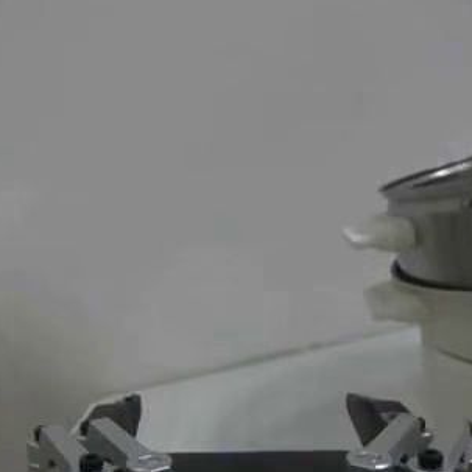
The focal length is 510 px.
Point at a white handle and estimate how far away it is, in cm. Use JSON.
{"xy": [385, 234], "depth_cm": 39.3}
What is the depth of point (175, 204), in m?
0.727
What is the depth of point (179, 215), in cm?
73.0
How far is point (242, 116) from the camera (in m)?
0.696
